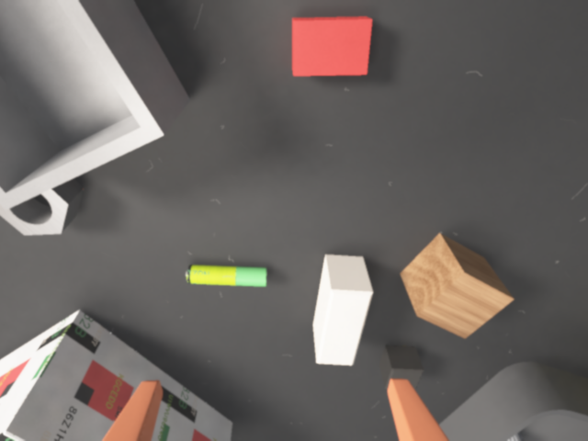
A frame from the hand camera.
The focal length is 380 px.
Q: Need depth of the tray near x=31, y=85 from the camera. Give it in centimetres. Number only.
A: 15.9
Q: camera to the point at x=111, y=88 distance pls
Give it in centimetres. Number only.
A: 16.1
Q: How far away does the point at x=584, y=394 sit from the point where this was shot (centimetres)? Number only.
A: 26.1
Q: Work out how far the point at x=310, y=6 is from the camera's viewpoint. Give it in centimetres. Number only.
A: 15.0
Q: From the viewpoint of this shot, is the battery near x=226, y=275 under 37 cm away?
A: Yes
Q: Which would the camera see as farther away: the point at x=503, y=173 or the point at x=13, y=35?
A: point at x=503, y=173
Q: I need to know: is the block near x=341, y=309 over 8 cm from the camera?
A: Yes
